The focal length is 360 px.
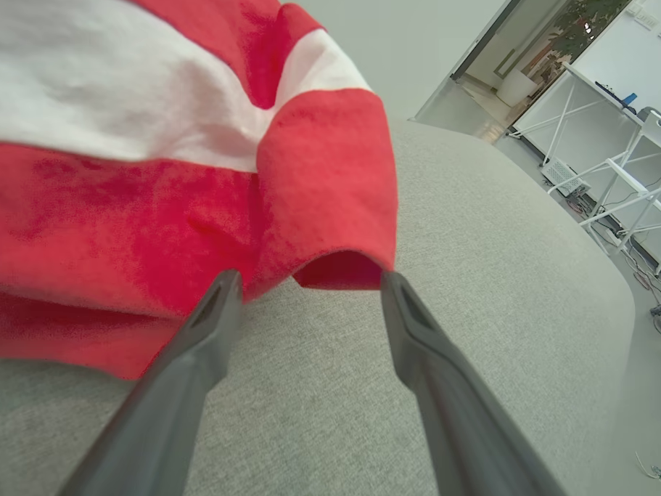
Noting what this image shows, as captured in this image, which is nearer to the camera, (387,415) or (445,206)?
(387,415)

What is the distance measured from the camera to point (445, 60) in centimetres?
98.9

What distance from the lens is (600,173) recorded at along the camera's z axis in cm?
288.2

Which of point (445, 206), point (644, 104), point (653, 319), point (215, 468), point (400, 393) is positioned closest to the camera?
point (215, 468)

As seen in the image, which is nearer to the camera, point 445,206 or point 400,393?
point 400,393

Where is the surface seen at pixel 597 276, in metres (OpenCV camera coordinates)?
(0.413, 0.044, 0.582)

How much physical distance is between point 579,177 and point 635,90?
83.0 centimetres

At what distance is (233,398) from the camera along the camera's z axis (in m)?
0.148

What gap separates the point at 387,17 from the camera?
0.758 metres

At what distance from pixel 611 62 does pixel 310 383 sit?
3997mm

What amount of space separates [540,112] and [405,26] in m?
3.284

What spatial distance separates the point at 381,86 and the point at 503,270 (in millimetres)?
688

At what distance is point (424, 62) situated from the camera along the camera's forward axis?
946mm

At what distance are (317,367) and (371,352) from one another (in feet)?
0.129

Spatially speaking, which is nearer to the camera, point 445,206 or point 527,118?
point 445,206

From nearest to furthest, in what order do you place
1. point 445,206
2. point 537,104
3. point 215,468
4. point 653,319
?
point 215,468 < point 445,206 < point 653,319 < point 537,104

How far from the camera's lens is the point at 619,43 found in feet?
9.799

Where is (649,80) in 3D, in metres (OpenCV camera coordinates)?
(2.445, -1.281, 2.849)

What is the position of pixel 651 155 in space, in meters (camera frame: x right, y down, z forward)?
(2.189, -0.629, 2.555)

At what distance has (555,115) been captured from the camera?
336.3 cm

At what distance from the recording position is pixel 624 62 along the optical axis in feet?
9.725

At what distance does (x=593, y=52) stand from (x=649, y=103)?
640 millimetres

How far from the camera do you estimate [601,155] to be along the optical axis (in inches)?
120.25
